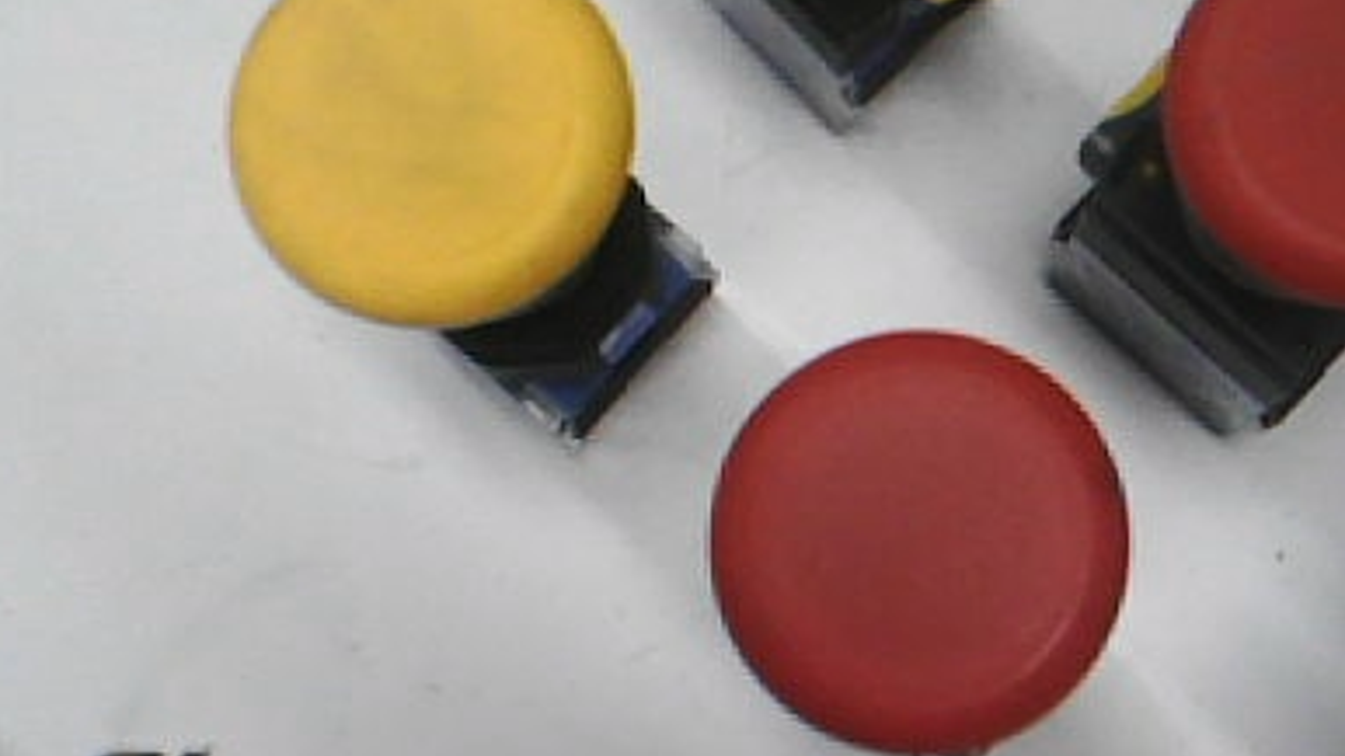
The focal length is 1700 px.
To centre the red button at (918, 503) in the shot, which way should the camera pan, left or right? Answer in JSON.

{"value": "right"}

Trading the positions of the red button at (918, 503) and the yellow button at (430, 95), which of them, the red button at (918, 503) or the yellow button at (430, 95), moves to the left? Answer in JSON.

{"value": "the red button"}

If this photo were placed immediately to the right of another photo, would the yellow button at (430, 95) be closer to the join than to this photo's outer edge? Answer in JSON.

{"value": "yes"}

